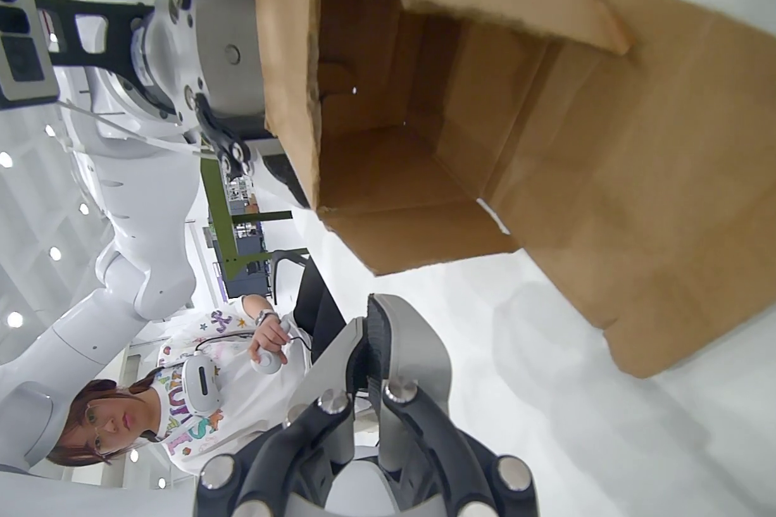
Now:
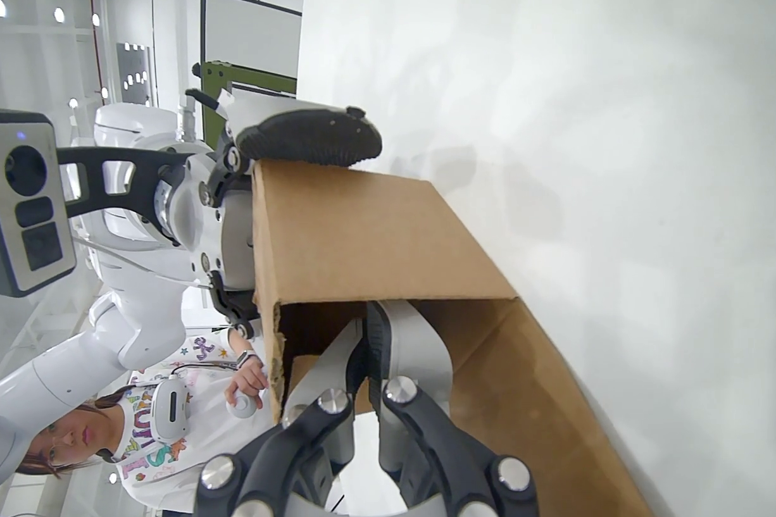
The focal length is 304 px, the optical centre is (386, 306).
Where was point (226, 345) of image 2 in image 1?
[243, 314]
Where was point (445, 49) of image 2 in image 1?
out of view
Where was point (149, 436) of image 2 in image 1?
[186, 412]
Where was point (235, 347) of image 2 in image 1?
[251, 312]
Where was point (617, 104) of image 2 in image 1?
out of view
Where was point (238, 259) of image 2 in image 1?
[234, 90]
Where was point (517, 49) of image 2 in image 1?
out of view
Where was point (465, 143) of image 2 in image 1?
out of view
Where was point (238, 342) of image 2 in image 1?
[254, 305]
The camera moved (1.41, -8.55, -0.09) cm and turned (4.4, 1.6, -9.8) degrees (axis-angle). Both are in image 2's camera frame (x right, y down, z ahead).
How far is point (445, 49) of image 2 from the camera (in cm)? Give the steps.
Same point in image 1: out of view, so can't triangulate
Estimated depth ≈ 13.7 cm
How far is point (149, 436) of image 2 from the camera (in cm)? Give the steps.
Same point in image 1: (186, 412)
Lens distortion: too large to triangulate
Estimated depth ≈ 67.3 cm
